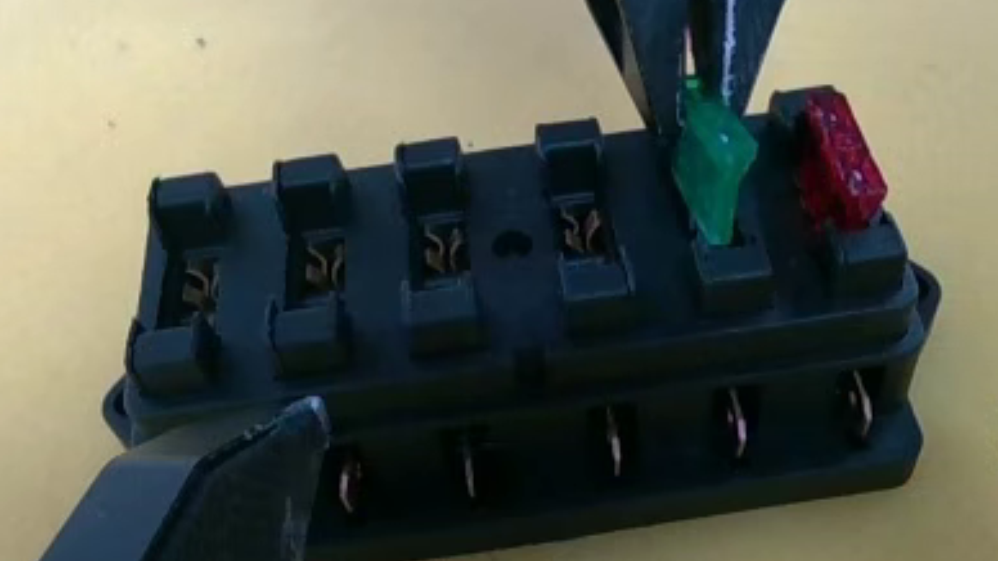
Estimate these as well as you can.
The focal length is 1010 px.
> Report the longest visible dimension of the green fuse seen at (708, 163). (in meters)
It measures roughly 0.016 metres.
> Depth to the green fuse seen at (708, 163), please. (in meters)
Estimated at 0.108 metres.
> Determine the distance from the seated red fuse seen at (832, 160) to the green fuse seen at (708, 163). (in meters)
Roughly 0.015 metres.
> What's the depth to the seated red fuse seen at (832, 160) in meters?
Depth: 0.113 metres.
